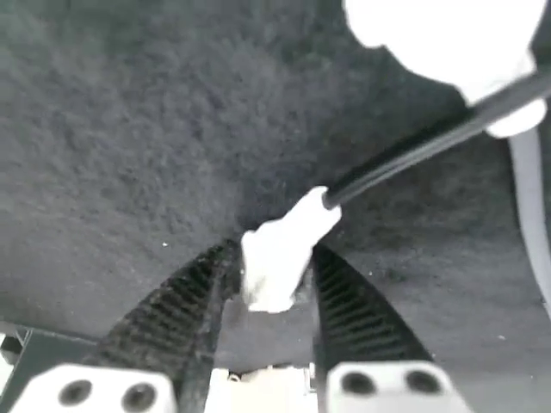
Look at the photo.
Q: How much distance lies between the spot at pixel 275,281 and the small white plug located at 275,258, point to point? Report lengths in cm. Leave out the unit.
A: 0.8
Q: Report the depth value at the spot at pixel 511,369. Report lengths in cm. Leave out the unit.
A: 20.1
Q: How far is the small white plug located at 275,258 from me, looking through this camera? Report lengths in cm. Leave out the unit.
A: 11.4
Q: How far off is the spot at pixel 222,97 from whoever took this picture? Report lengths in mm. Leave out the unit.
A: 83
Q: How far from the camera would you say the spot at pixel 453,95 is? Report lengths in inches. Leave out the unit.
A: 3.0
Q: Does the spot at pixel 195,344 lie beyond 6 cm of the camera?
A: yes
